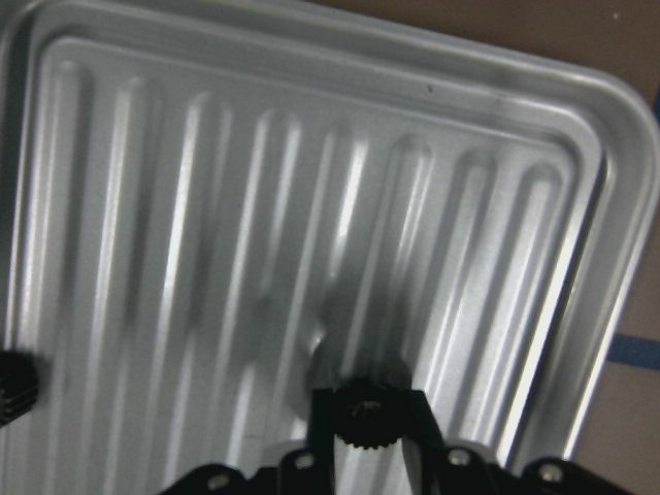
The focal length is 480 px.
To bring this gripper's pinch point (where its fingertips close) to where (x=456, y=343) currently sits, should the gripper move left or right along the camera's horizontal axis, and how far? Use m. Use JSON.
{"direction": "right", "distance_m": 0.029}

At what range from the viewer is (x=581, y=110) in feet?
0.460

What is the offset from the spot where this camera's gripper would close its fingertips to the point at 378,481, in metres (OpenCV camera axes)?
(0.004, 0.023, 0.005)

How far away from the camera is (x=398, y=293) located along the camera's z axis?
0.499 feet

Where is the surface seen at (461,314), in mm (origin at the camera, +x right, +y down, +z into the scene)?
(41, 21, 154)

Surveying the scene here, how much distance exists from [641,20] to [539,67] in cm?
3.8

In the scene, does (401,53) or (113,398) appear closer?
(401,53)

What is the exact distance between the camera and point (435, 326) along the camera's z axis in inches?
6.08

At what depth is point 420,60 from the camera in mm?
135

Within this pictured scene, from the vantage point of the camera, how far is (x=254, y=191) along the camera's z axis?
0.476ft

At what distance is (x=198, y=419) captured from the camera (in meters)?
0.160

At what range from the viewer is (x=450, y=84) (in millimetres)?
139

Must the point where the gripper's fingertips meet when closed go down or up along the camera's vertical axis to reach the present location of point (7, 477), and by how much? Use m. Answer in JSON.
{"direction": "down", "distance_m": 0.022}

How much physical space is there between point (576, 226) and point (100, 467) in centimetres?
17.6

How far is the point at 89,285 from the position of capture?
150mm

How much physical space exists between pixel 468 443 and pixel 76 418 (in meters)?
0.126

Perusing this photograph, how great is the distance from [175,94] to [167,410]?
0.332 feet

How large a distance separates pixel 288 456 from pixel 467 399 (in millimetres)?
73

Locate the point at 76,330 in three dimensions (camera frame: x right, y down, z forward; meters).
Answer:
(-0.082, 0.027, 0.153)

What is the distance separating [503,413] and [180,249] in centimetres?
11.9

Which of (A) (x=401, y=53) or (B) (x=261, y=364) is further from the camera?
(B) (x=261, y=364)

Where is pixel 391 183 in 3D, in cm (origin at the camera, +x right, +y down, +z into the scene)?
(1.8, -2.0, 14.5)

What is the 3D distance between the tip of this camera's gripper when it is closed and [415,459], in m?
0.034

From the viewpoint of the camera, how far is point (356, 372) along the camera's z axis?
157 millimetres
